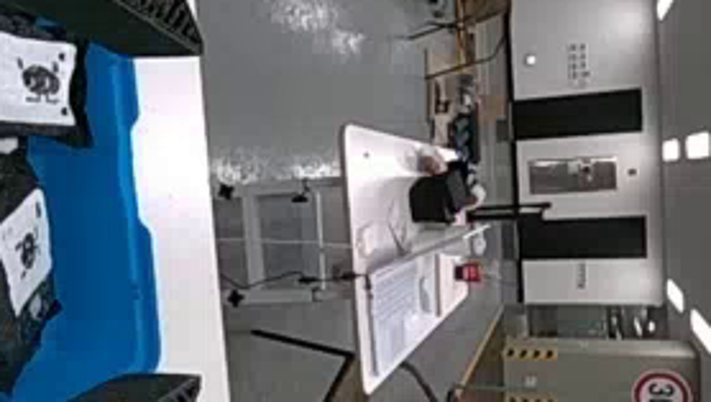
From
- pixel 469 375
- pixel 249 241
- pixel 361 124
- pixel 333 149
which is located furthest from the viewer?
pixel 469 375

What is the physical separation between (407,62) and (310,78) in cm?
165.3

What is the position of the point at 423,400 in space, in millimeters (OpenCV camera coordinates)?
(548, 1605, 4369)

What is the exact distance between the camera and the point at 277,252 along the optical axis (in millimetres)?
2233

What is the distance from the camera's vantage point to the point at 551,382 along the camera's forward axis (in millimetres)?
7549

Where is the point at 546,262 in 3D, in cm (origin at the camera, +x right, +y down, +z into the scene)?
(332.1, 107.1, 936.1)

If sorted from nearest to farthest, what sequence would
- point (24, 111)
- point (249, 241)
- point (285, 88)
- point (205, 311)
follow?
1. point (24, 111)
2. point (205, 311)
3. point (249, 241)
4. point (285, 88)

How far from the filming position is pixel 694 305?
6.962m

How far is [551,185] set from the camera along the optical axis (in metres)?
9.034

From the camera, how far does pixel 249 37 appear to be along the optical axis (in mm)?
2214

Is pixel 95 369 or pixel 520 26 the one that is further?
pixel 520 26

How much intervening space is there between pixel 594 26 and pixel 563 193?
2653 millimetres

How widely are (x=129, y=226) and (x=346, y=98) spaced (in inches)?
105.46

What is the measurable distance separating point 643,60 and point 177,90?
8768mm

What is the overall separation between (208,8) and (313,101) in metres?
0.787

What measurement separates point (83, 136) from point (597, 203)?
932.9 cm

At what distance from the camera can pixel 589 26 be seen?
26.669 feet

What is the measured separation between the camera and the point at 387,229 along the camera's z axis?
139.2 cm

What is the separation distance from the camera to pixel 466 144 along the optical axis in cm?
572.6

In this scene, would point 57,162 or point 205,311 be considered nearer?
point 57,162

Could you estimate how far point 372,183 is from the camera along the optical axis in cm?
131.9

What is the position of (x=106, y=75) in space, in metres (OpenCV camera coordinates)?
(-0.186, -0.094, 0.435)
